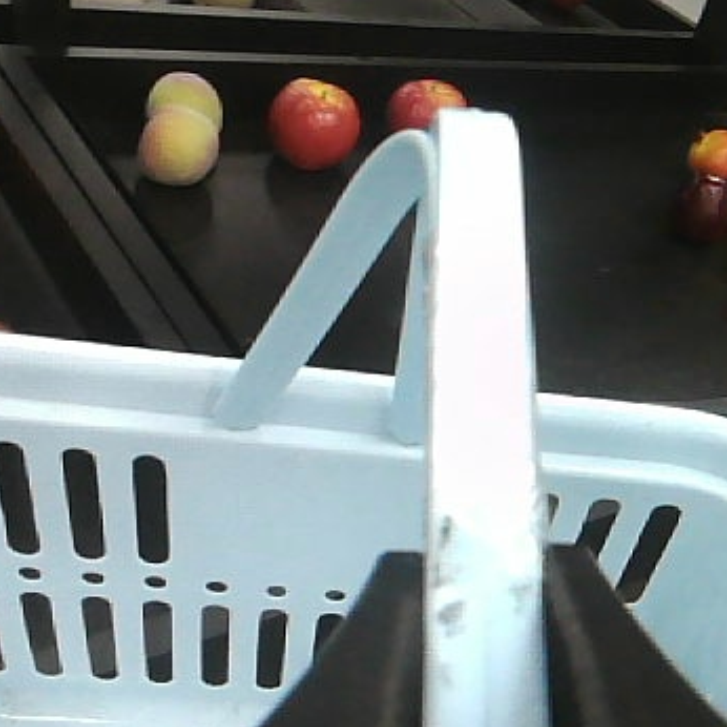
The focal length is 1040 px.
How does the basket at (183,517) compare with the red apple in distance from the camera? Answer farther or closer. closer
Which direction must the basket at (183,517) be moved, horizontally, to be centred in the photograph? right
Is the red apple narrow enough for gripper fingers that max out at 9 in? (yes/no) yes
Toward the red apple in the image: is the basket at (183,517) moved up or down? up
